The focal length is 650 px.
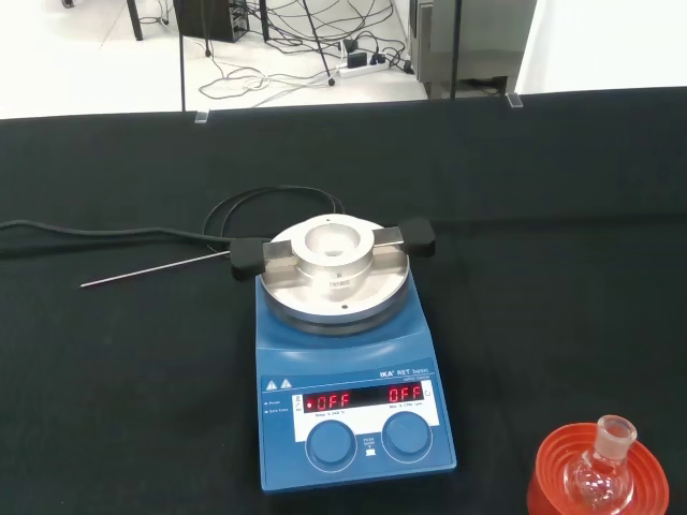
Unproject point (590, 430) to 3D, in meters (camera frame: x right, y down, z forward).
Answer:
(0.192, 0.136, 0.521)

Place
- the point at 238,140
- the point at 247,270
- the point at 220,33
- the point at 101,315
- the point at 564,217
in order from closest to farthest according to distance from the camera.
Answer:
the point at 247,270, the point at 101,315, the point at 564,217, the point at 238,140, the point at 220,33

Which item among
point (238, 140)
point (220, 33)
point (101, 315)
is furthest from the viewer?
point (220, 33)

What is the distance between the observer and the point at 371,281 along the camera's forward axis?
60.2cm

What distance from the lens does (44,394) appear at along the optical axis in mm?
621

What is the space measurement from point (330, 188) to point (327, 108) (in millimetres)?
225

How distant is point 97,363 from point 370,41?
2701 millimetres

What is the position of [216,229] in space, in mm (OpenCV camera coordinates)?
(-162, -37, 815)

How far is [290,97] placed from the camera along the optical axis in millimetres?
2680

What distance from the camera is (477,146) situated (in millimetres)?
954

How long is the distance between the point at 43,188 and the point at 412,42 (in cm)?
202.1

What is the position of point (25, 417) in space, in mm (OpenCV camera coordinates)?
(-292, 145, 601)

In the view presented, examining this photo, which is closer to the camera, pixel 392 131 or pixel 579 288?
pixel 579 288

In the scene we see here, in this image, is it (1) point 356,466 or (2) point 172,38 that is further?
(2) point 172,38

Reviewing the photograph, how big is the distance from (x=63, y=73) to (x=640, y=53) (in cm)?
229.0

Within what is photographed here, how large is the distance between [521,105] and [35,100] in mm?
2257

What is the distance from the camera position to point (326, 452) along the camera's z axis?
0.53 meters

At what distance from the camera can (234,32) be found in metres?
3.08

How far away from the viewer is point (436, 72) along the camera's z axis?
8.174 feet

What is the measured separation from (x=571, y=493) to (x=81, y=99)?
2631 millimetres

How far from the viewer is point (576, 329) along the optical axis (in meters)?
0.67

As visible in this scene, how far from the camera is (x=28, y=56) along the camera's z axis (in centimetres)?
299.8
